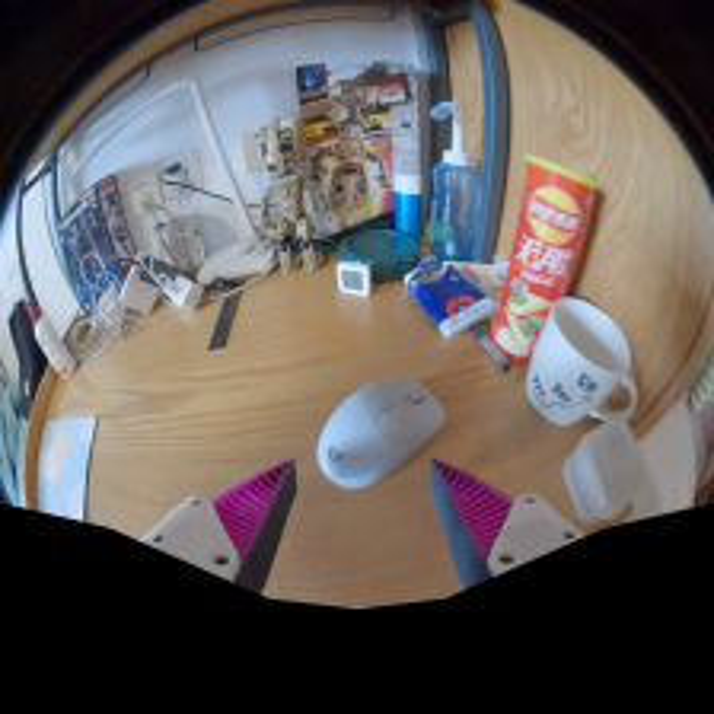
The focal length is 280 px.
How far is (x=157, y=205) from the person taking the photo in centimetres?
38.1

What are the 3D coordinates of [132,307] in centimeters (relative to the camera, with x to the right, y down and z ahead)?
(-39.9, -8.6, 36.4)

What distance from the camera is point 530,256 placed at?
191 millimetres

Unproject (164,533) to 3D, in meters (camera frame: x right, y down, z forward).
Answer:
(-0.069, 0.064, 0.064)

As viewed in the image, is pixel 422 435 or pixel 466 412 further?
pixel 466 412

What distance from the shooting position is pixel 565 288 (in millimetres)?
194

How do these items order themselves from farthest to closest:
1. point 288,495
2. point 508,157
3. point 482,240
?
point 482,240 → point 508,157 → point 288,495

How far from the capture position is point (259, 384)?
27.5cm

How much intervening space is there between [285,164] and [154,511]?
1.480 ft

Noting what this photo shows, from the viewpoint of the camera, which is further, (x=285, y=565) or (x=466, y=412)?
(x=466, y=412)

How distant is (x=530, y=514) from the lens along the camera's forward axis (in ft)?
0.262

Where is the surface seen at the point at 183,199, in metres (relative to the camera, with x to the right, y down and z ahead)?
(-0.335, -0.302, 0.390)

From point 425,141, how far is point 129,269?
62.2 centimetres

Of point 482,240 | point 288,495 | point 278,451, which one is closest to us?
point 288,495

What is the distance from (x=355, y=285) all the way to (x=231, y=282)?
0.214m

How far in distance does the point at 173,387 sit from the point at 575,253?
1.421 feet

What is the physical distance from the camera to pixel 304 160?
349mm

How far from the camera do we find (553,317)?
0.605ft

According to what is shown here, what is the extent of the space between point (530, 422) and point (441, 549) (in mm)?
142

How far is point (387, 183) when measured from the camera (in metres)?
0.402

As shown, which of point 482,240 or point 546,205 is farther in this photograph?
point 482,240

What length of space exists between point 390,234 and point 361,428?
1.119 ft

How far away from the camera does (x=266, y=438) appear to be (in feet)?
0.760
